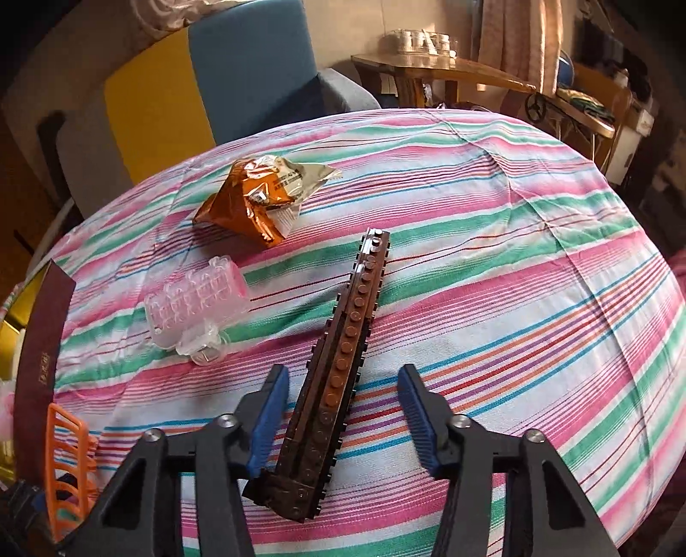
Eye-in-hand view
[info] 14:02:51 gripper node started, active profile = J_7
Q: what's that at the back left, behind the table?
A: it's a chair with a blue and yellow back.
Q: I want the one farther from the camera, pixel (226, 438) or pixel (410, 342).
A: pixel (410, 342)
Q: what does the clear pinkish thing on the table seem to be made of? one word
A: plastic
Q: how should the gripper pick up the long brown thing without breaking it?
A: gently, around the middle
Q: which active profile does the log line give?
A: the active profile is J_7.
Q: How far into the scene is the crumpled orange snack wrapper at (257, 202), counting from the camera? I need it in cm.
A: ~15.0 centimetres
Q: Which sits in front relative to the camera, pixel (541, 285) or the brown brick strip at (343, 356)?
A: the brown brick strip at (343, 356)
